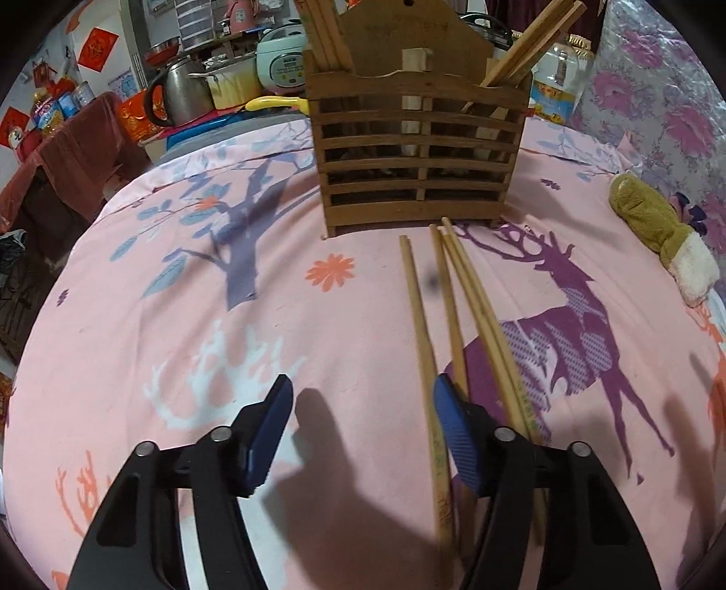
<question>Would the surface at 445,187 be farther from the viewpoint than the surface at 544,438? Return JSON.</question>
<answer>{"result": true}</answer>
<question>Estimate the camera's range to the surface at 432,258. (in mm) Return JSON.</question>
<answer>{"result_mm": 182}</answer>
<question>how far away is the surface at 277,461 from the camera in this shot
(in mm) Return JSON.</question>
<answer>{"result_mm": 111}</answer>
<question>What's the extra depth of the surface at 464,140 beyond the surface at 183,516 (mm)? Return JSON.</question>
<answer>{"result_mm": 63}</answer>
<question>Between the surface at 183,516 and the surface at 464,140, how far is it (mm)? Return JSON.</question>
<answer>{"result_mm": 272}</answer>
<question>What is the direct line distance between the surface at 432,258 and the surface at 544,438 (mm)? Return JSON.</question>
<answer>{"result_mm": 132}</answer>
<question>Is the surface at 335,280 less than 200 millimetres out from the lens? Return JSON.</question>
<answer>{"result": true}</answer>
